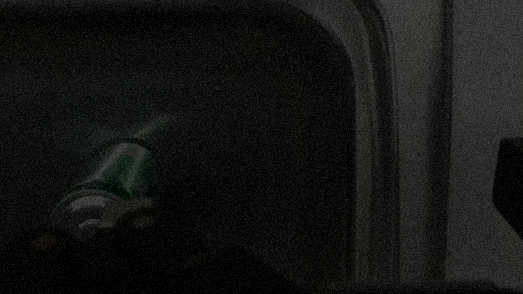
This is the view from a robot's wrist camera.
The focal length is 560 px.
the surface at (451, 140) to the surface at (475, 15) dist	2.6 inches
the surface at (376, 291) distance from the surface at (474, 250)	9.4 inches
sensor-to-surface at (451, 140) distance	12.0 inches
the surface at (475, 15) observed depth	11.5 inches
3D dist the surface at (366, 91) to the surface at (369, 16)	1.5 inches
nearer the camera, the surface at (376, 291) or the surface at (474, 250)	the surface at (376, 291)
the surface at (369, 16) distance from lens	11.1 inches
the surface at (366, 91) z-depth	11.4 inches
